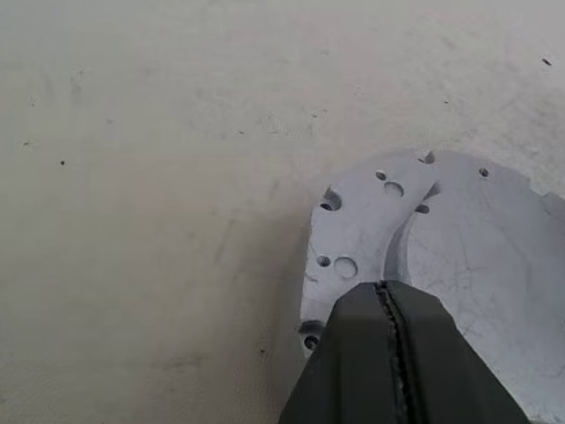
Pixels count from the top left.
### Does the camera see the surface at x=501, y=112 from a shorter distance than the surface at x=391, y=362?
No

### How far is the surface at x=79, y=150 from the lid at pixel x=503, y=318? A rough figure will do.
Roughly 13 centimeters

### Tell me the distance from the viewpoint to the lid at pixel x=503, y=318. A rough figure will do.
Roughly 12 centimeters

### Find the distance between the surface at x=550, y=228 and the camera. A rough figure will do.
Roughly 14 centimeters

